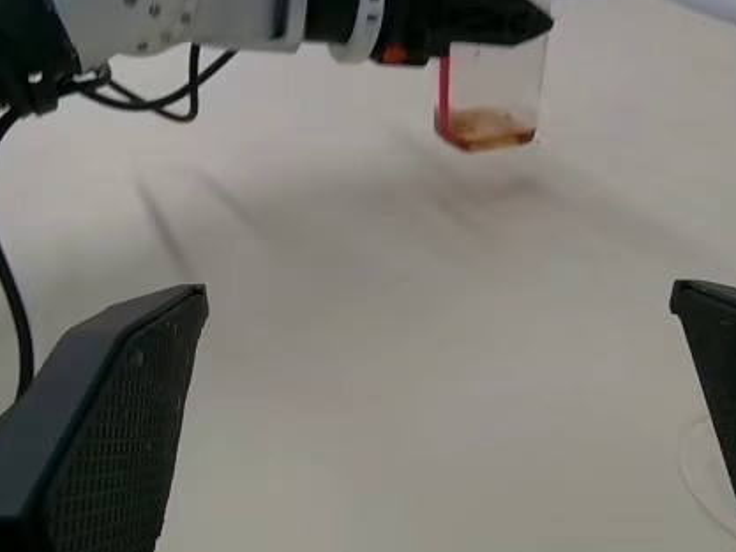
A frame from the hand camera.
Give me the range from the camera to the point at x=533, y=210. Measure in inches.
16.2 inches.
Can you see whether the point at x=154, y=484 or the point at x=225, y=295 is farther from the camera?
The point at x=225, y=295.
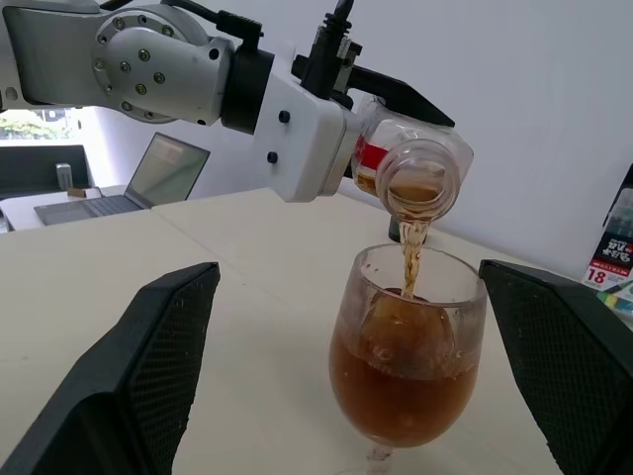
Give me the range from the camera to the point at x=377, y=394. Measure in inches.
6.5 inches.
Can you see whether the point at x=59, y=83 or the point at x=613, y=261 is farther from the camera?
The point at x=613, y=261.
